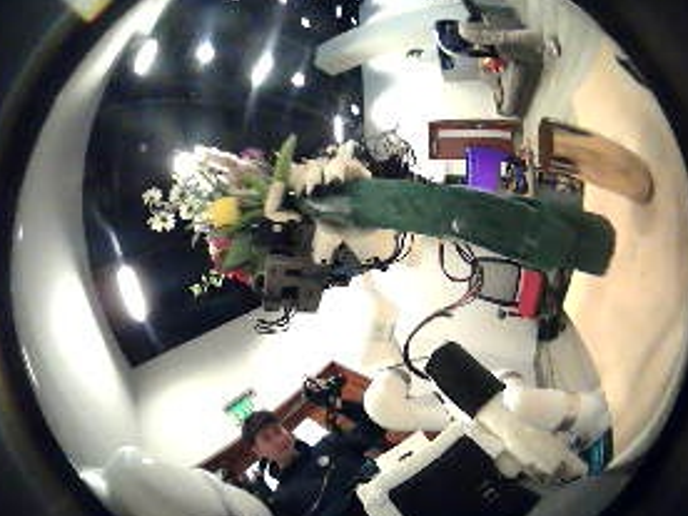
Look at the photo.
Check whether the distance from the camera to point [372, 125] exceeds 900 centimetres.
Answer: No.
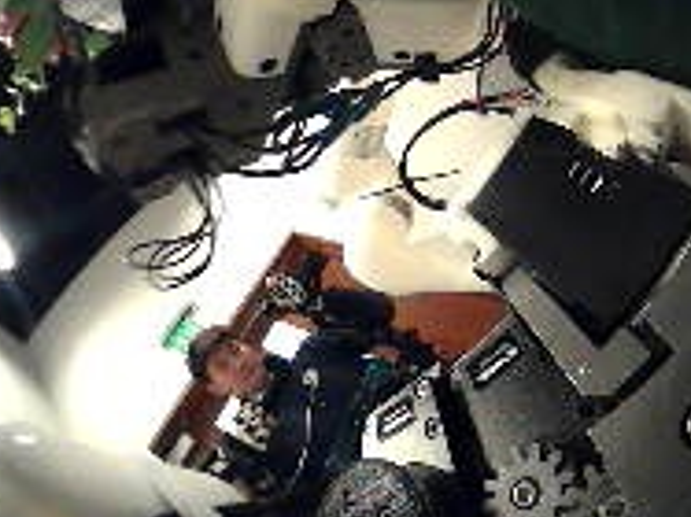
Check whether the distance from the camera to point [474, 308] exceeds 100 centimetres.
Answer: Yes.
